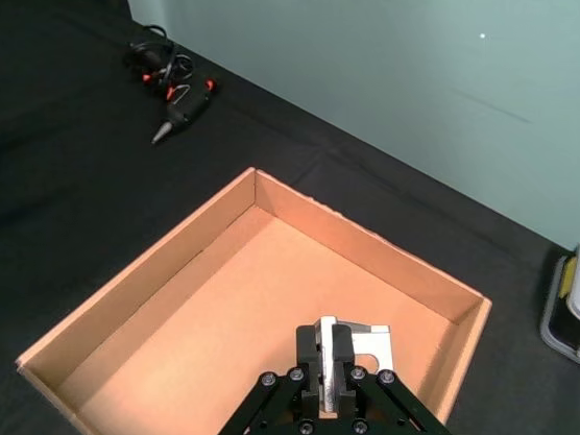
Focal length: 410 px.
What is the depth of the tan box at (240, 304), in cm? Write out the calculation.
Actual size ≈ 25.3 cm
Edge pixels: (63, 320), (464, 284)
Size in the image = √((464 - 63)² + (320 - 284)²) = 403 px
Depth = focal length · actual size / size in the image = 410 · 25.3 / 403 = 25.7 cm
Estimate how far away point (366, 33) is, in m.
0.68
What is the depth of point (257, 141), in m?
0.42
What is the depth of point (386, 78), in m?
0.70
